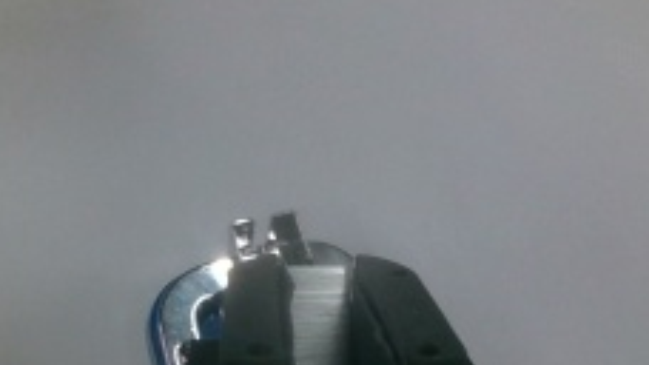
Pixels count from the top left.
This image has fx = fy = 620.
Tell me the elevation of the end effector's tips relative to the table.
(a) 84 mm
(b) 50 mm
(b) 50 mm
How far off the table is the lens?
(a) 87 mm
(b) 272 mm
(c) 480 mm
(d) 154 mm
(d) 154 mm
